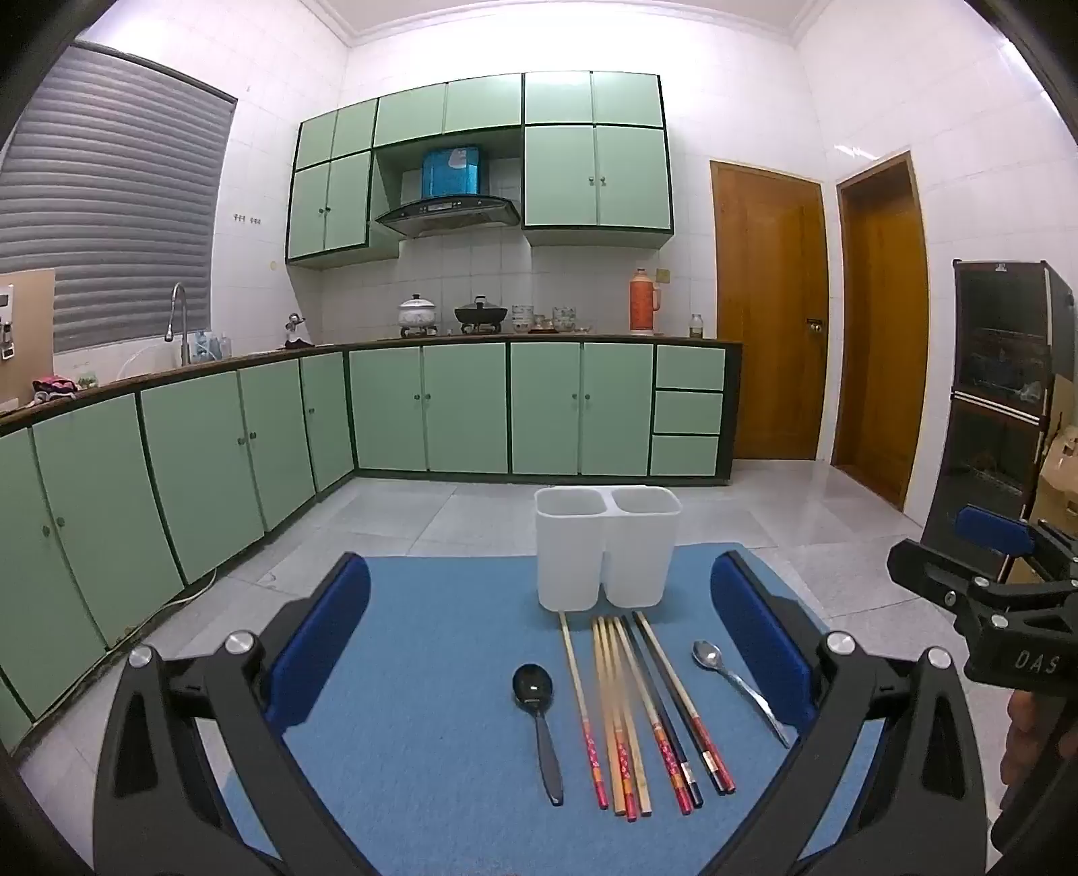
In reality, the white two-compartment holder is fourteen centimetres wide.
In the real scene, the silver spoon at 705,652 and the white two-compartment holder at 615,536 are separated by fifteen centimetres, point to point.
